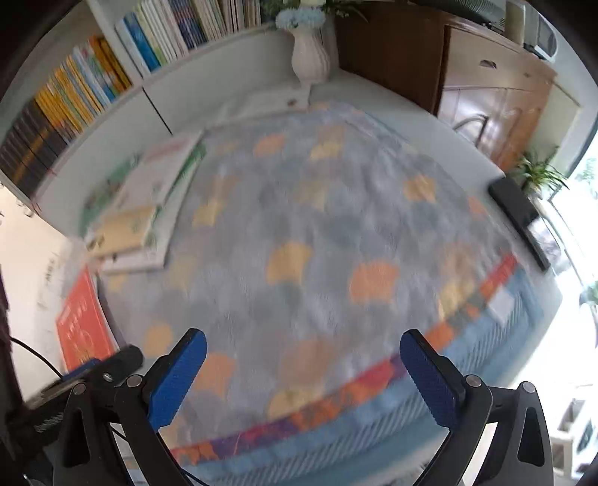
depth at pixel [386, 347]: 20cm.
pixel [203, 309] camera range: 24cm.
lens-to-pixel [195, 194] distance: 32cm.
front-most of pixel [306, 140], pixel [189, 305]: Pixel [189, 305].
